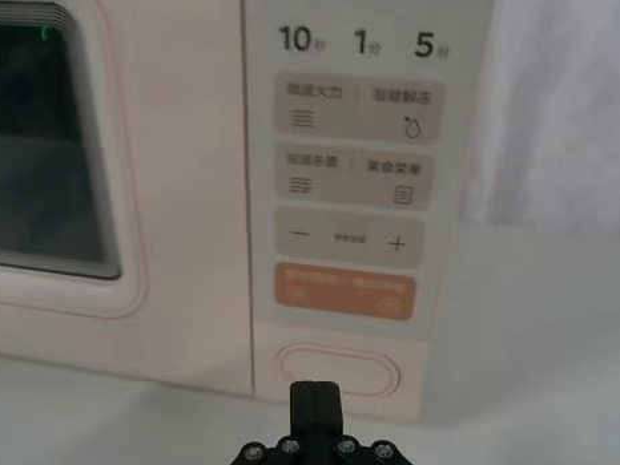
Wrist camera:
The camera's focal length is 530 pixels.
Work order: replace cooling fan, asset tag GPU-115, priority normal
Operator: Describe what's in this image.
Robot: A close view of a pale pink microwave with a control panel labelled in Chinese, with a black gripper at the bottom edge of the frame.
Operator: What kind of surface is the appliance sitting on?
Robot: It's on a plain, whitish surface.
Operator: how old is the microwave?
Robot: Can't tell its age from the photo.
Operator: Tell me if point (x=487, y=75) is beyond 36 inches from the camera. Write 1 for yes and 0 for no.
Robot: 0
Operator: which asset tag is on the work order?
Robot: The asset tag is GPU-115.
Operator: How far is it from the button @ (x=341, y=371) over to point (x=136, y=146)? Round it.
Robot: Approx. 5 inches.
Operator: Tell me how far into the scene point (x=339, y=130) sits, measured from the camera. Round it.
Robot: Approx. 7 inches.
